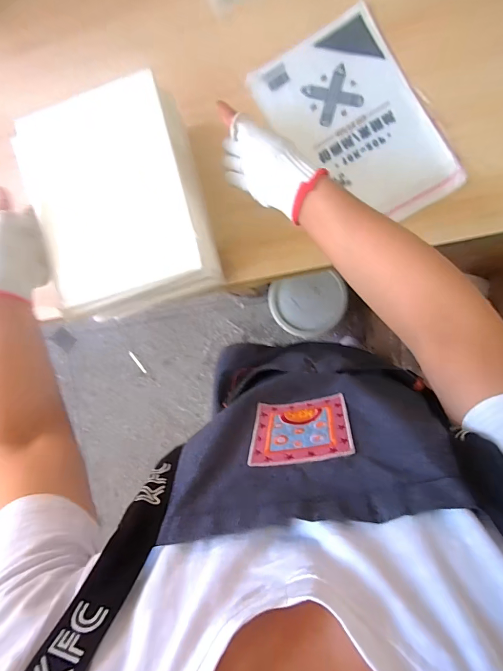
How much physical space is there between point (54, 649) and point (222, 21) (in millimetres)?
781

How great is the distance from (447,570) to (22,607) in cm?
23.1

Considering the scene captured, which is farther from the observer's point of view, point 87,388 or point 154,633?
point 87,388

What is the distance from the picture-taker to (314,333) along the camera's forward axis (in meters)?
1.171

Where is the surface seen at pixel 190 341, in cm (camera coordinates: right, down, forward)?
(-25.4, 2.5, 145.2)

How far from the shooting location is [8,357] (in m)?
0.395

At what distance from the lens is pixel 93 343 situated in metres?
1.510

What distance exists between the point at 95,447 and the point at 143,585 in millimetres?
1421

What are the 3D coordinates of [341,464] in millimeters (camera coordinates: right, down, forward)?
(63, 91, 249)

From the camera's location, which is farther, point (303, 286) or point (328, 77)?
point (303, 286)

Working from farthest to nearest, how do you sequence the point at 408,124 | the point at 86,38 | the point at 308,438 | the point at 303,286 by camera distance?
the point at 303,286 → the point at 86,38 → the point at 408,124 → the point at 308,438

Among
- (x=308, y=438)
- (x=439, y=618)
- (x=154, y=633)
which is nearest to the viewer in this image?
(x=439, y=618)

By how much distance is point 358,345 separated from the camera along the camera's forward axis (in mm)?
1307

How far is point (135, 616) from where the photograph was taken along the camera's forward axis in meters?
0.194

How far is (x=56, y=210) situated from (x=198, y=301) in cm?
94.4

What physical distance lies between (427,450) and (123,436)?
144.9 centimetres

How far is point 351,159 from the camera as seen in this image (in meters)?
0.538

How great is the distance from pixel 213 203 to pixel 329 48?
0.296 m

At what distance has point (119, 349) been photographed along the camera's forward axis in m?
1.470

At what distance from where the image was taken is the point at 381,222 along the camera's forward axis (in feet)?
1.073

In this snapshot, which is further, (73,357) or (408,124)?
(73,357)

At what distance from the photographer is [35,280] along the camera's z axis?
47.5 cm

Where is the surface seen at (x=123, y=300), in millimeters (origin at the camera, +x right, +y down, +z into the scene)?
(-166, -46, 451)
